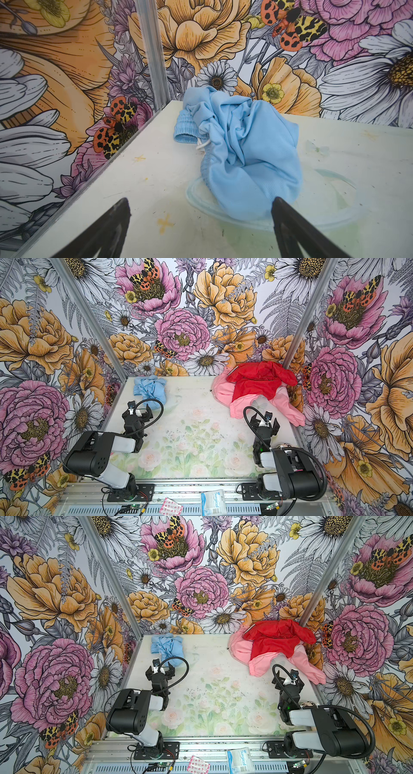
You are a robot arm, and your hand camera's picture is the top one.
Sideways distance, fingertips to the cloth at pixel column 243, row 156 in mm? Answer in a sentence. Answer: Centering the tool tip on the cloth at pixel column 243, row 156 calls for a sideways translation of 73 mm right.
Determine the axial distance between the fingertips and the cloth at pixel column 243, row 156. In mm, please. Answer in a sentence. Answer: The approach-axis offset between the TCP and the cloth at pixel column 243, row 156 is 134 mm.
